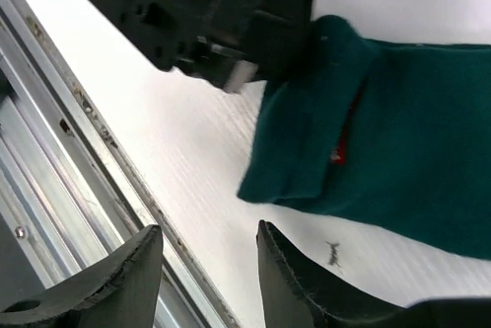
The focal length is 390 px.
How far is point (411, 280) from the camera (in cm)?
18.0
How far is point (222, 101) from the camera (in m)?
0.211
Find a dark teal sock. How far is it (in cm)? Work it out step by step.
Pixel: (436, 169)
Edge pixels: (387, 228), (417, 45)
Span in pixels = √((417 - 387)² + (228 - 45)²) = 185 px
Real span ≈ 7.7 cm
Depth = focal length × real span / span in pixels = 390 × 7.7 / 185 = 16.2 cm
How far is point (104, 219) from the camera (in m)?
0.259
